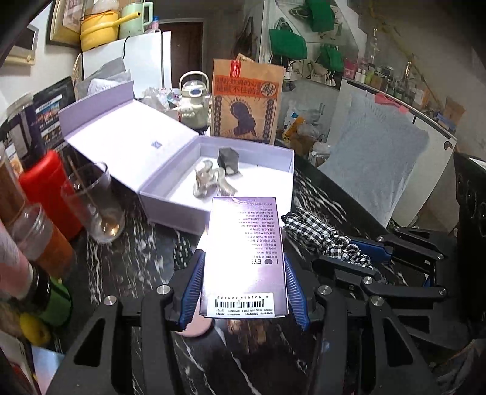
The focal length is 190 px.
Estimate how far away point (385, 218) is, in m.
0.653
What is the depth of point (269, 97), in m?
0.352
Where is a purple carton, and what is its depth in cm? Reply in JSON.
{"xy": [246, 255], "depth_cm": 11.2}
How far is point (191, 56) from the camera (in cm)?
275.1
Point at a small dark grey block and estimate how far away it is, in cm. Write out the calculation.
Location: (227, 161)
Opposite edges: (228, 147), (228, 175)
Size in the image = 175 - 147 = 28 px
Actual size ~ 5.8 cm
Distance from the camera = focal length * actual size / size in the image = 190 * 5.8 / 28 = 39.4 cm
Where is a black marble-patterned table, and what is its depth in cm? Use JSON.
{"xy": [127, 267], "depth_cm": 22.1}
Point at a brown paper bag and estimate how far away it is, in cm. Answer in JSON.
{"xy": [246, 103], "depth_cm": 36.2}
